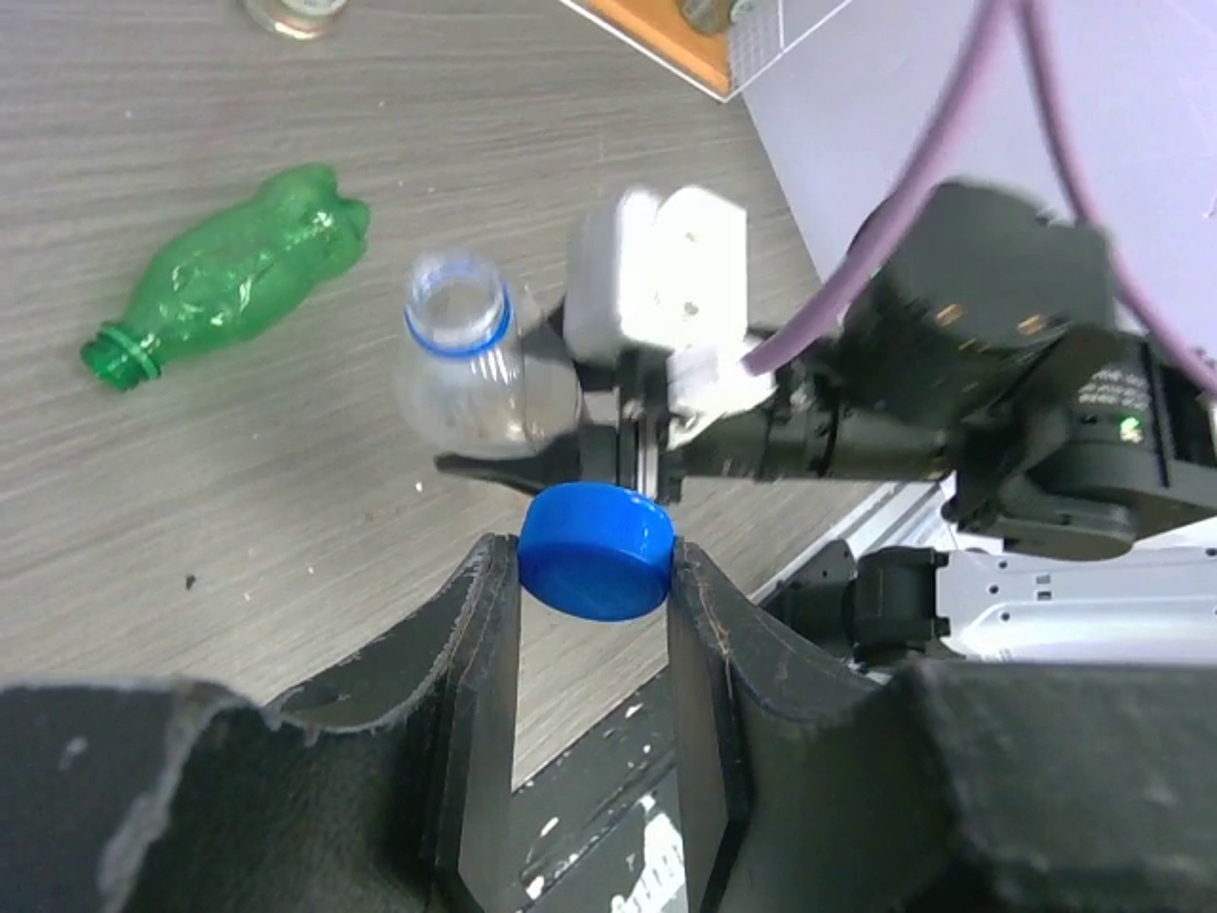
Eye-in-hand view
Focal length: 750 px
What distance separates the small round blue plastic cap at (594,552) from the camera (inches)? approximately 5.1 inches
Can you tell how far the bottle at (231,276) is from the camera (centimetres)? approximately 36.4 centimetres
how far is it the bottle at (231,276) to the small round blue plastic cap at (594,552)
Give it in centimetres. approximately 31.5 centimetres
